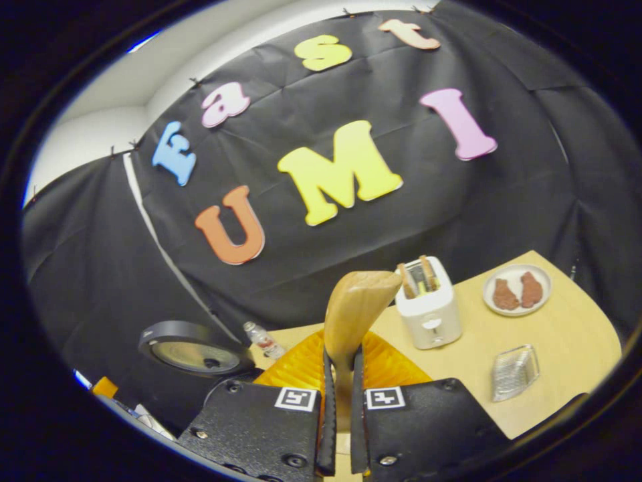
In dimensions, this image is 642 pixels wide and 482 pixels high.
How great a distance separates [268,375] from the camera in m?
0.082

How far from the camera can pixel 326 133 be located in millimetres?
662

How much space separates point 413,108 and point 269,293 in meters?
0.969

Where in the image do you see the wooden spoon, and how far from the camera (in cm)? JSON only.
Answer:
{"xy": [357, 314], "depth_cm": 9.3}

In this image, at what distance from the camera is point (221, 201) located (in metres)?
0.779

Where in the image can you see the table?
[550,335]

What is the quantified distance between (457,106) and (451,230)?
509 millimetres

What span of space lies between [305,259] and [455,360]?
616 mm

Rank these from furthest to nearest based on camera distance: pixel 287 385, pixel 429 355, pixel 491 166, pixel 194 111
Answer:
pixel 194 111 → pixel 491 166 → pixel 429 355 → pixel 287 385

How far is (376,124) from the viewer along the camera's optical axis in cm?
61.0

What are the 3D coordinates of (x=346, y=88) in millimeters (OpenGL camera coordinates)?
(75, 631, -587)

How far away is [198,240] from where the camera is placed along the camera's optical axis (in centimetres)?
81.3

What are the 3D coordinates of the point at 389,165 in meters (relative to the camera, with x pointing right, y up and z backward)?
(0.220, 0.281, -0.638)

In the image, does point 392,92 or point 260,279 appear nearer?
point 392,92

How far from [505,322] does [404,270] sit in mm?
313

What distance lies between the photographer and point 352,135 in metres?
0.645

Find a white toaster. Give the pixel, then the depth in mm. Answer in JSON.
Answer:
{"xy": [429, 309], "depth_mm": 367}

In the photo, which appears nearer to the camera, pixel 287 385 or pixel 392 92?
pixel 287 385

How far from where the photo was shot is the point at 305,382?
76 millimetres

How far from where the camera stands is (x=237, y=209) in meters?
0.784
